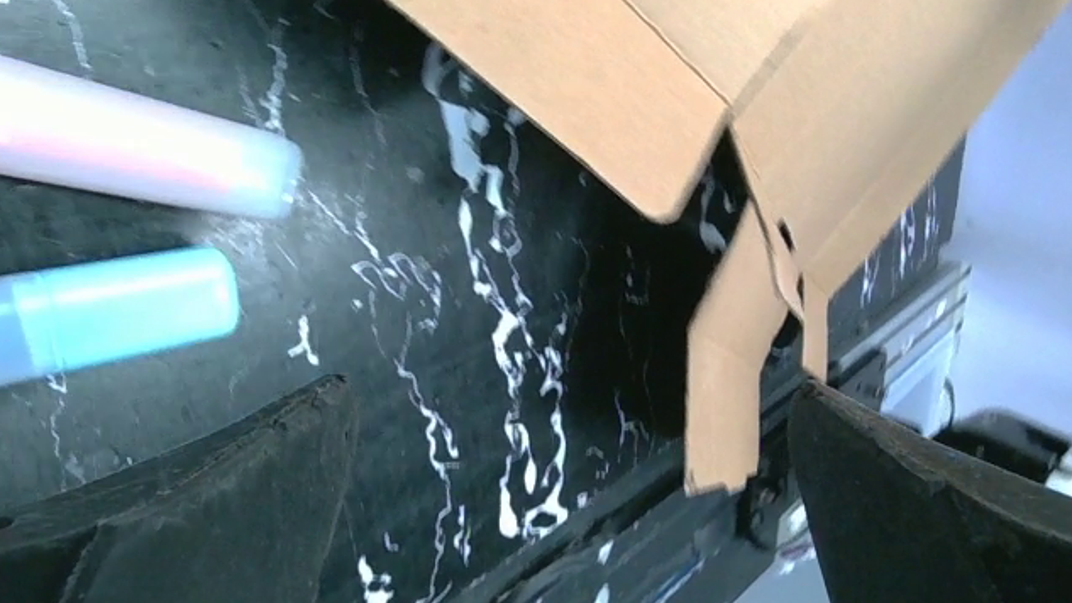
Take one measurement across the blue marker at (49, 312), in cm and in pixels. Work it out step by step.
True size ≈ 2.3 cm
Endpoints: (41, 272), (61, 372)
Size in the image = √((61 − 41)² + (372 − 272)²) = 102 px
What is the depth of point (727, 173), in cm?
36.4
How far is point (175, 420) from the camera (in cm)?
20.0
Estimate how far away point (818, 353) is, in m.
0.47
